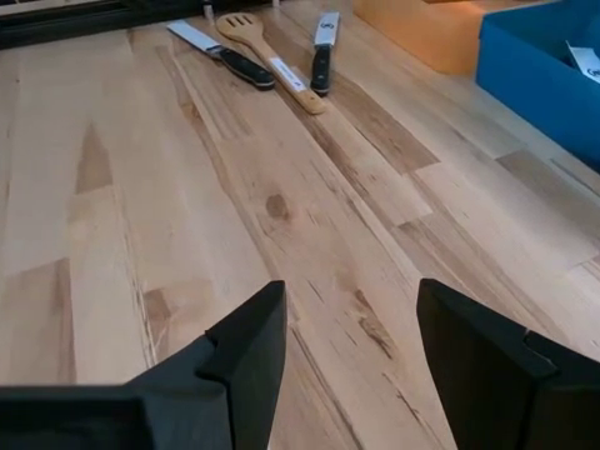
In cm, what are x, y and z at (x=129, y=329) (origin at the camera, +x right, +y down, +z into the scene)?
(-10.7, 6.6, 26.0)

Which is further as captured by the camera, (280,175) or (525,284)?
(280,175)

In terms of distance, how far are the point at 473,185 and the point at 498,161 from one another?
0.04 metres

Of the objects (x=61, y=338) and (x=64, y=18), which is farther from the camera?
(x=64, y=18)

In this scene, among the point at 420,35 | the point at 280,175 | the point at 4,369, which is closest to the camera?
the point at 4,369

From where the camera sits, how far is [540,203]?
1.047 ft

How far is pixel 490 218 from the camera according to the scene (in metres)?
0.31

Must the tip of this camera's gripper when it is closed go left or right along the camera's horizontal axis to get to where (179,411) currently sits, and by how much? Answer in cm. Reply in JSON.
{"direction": "left", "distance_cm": 2.9}

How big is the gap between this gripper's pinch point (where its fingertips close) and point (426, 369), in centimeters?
15.1

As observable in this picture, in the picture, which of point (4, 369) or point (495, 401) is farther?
point (4, 369)

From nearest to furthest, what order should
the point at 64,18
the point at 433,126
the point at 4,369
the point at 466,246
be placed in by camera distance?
the point at 4,369, the point at 466,246, the point at 433,126, the point at 64,18

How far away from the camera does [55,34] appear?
57.4 cm

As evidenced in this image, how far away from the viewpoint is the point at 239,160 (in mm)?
375

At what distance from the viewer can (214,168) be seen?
36.7cm

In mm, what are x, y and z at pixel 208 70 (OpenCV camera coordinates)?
(-112, -189, 500)

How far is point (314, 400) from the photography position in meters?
0.22

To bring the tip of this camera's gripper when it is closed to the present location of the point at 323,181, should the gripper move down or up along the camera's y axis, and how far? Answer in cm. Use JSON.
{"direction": "up", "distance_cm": 5.6}

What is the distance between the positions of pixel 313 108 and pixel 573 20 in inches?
13.01

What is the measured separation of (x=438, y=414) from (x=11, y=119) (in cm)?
48.8

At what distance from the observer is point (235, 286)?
0.914 ft

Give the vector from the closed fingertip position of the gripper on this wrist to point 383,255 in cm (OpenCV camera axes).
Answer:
(4.4, 0.4, 18.2)

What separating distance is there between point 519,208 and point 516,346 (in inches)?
11.38

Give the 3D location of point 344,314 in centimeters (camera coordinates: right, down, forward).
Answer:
(2.9, 5.7, 26.0)

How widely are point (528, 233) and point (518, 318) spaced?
79 mm

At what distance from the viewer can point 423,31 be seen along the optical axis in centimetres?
48.5

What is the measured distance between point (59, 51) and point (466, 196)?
21.59 inches

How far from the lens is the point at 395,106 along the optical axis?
0.43 metres
